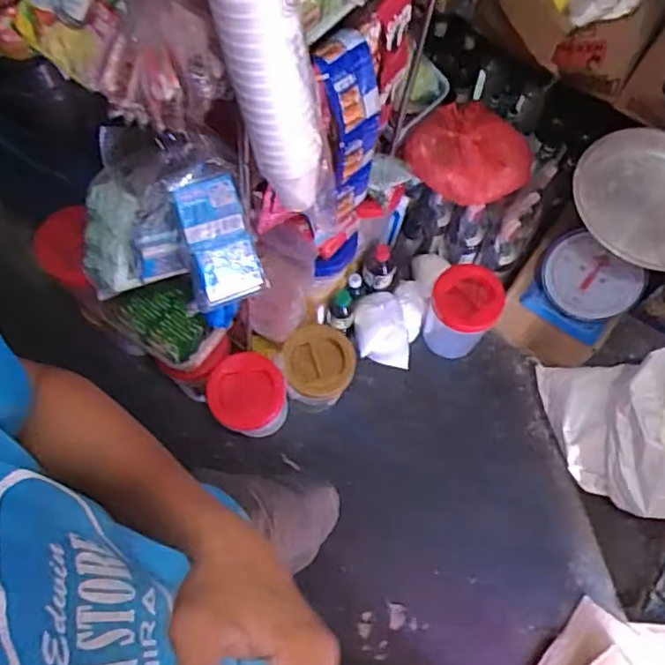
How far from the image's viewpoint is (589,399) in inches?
55.22

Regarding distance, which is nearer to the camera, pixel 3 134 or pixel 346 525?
pixel 3 134

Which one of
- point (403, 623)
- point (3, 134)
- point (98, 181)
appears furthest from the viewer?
point (403, 623)

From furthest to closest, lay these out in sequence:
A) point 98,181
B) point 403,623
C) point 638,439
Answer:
point 403,623, point 638,439, point 98,181

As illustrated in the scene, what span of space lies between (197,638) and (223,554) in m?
0.053

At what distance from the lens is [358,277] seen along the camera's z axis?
4.873 feet

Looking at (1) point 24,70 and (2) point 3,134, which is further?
(2) point 3,134

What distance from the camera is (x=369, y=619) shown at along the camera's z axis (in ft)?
4.453

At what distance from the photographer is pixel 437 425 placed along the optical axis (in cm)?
149.1

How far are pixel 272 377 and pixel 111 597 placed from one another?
0.967m

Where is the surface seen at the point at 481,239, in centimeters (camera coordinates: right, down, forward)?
(36.3, -22.6, 151.1)

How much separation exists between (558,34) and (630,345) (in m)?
0.826

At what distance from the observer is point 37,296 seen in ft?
5.352

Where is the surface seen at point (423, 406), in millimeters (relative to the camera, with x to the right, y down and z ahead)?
(222, 179, 1514)

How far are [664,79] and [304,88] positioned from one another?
97.5cm

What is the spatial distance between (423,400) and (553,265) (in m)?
0.436

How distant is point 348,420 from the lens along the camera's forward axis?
4.917ft

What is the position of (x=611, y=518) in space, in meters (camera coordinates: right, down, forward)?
(0.639, 0.425, 1.426)

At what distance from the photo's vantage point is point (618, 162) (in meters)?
1.274

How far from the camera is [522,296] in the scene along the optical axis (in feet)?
4.753

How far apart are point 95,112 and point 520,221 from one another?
942 mm

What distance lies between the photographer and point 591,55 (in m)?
1.294
